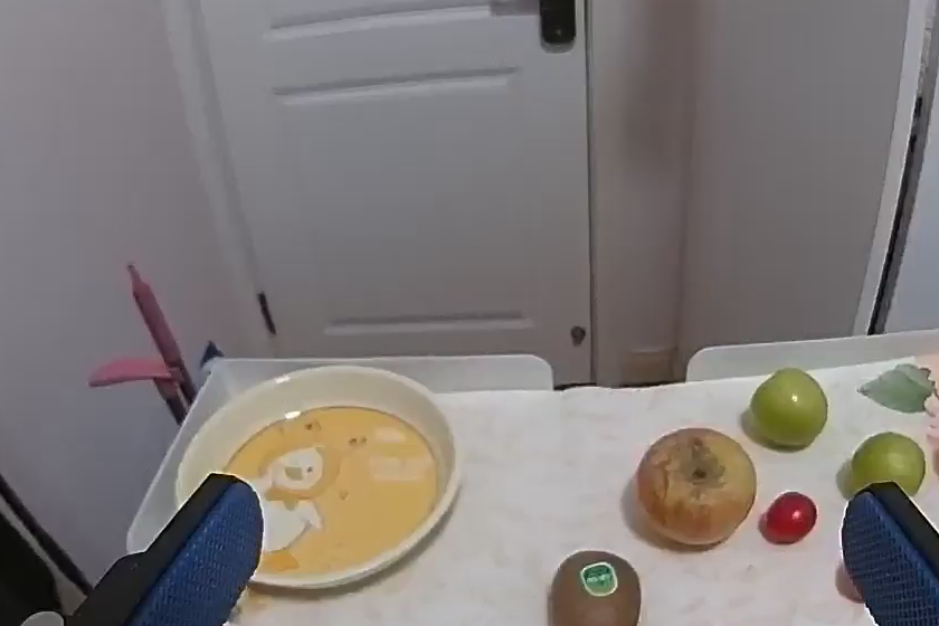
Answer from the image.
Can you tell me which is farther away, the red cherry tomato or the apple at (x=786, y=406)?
The apple.

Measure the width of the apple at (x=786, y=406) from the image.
55 millimeters.

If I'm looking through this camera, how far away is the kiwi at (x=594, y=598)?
331 millimeters.

